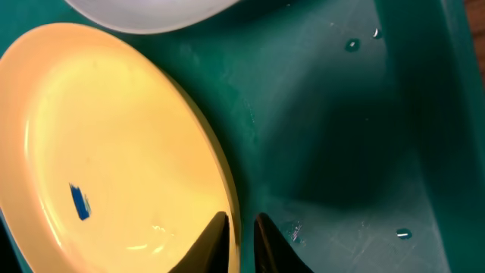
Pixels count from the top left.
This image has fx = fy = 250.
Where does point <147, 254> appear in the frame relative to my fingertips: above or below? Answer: In the frame, point <147, 254> is below the fingertips.
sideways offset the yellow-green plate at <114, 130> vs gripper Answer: Estimate: 6.9 cm to the left.
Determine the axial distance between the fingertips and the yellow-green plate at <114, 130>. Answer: Roughly 5.0 cm.
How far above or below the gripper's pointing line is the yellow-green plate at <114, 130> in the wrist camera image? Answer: Looks like 1.9 cm up.
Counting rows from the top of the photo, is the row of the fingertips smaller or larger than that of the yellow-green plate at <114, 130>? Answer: The row number is larger for the fingertips.
